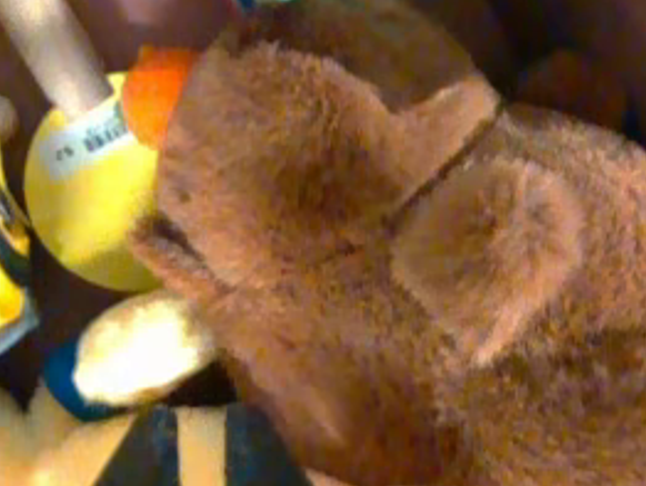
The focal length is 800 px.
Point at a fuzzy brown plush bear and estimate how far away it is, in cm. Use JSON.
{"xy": [467, 282], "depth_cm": 10.6}
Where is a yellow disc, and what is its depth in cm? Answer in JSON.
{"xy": [89, 161], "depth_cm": 17.4}
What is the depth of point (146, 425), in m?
0.087
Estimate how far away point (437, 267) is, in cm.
11.0
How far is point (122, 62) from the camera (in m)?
0.191
